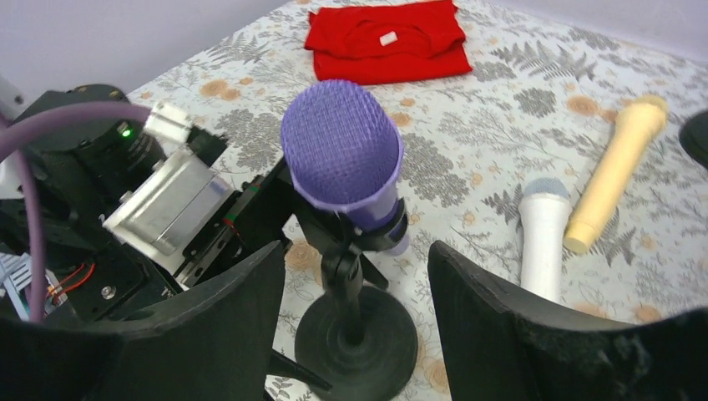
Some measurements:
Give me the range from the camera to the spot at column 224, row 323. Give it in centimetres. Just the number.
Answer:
8
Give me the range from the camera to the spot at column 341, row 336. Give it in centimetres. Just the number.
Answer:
33
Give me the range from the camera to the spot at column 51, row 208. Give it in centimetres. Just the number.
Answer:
25
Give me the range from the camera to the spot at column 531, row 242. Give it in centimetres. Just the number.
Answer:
35
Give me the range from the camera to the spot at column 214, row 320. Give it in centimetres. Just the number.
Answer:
8
